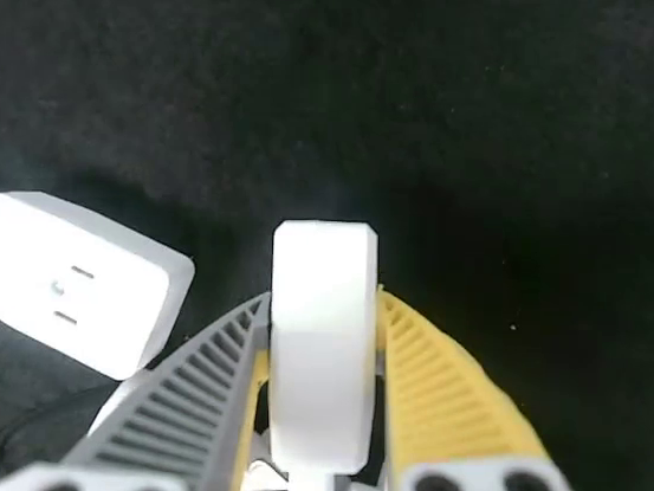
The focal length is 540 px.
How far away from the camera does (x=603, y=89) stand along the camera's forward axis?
123mm

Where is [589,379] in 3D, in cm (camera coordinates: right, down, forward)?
(6.4, 3.2, 13.3)

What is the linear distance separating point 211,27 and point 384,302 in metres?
0.081

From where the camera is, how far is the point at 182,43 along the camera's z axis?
13.6 cm

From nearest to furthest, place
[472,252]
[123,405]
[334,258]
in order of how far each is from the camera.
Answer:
1. [123,405]
2. [334,258]
3. [472,252]

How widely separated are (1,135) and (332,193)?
0.305ft

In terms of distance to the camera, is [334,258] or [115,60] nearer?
[334,258]

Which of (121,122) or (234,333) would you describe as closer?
(234,333)

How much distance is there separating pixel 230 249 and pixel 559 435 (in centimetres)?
9.5

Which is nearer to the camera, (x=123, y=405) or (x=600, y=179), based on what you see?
(x=123, y=405)

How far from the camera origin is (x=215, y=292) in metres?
0.144

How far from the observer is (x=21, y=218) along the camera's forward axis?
0.127 m

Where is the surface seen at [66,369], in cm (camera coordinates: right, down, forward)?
(-7.4, 3.5, 15.4)

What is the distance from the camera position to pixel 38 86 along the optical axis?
0.143 m

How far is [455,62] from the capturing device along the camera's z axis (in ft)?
0.417

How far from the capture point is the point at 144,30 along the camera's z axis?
0.137 meters

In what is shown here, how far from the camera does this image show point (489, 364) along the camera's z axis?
0.136 metres

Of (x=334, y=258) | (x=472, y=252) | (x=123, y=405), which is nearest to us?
(x=123, y=405)

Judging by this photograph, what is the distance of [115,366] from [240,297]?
0.034 meters

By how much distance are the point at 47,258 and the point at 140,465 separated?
0.218ft

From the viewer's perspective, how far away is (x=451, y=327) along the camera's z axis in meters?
0.136

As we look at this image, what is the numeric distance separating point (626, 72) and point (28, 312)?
0.149 meters

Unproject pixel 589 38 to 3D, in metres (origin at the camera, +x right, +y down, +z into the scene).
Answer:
(0.060, -0.047, 0.122)
